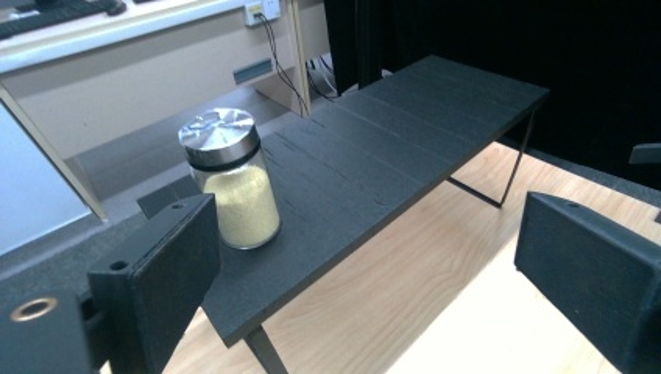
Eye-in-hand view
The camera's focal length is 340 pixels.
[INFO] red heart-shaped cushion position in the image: No red heart-shaped cushion visible
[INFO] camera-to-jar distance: 21.4cm
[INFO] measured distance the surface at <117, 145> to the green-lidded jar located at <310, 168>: Not in frame
